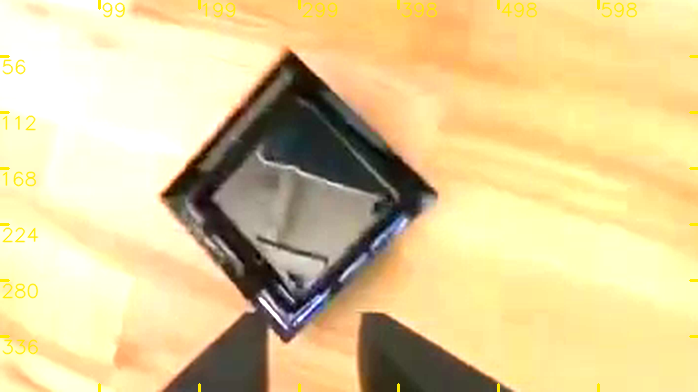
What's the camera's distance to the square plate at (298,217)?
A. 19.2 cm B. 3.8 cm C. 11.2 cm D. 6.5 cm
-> A
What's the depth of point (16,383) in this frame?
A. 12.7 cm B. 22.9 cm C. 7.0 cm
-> B
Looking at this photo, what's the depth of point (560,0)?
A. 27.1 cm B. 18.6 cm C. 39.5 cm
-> B
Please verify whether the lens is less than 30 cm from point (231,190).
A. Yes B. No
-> A
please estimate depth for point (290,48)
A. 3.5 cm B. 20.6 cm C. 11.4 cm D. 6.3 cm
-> B
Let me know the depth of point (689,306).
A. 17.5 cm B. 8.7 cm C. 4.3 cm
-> A
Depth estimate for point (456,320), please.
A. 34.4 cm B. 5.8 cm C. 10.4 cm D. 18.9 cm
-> D
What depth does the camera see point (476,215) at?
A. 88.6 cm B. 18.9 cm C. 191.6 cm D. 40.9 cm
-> B
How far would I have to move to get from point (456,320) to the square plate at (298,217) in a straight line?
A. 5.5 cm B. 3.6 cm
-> A
